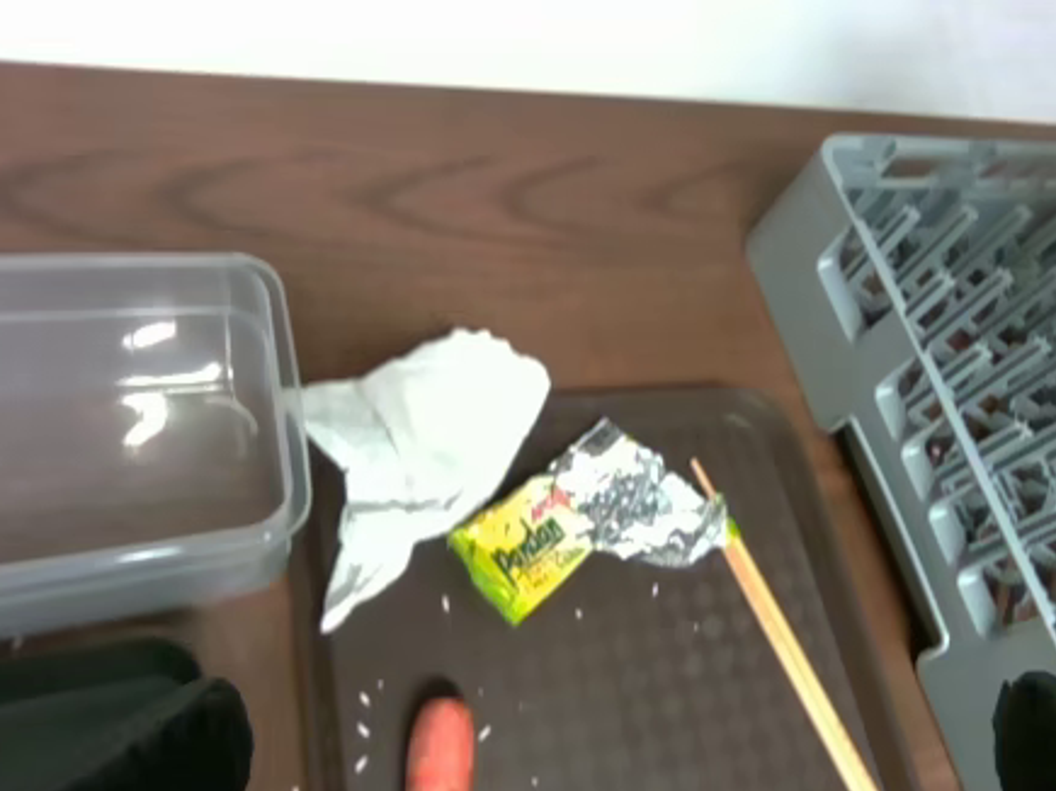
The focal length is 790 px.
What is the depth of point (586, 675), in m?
0.40
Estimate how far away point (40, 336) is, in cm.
34.2
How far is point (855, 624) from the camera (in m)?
0.47
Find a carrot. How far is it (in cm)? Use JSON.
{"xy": [438, 784], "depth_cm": 34.0}
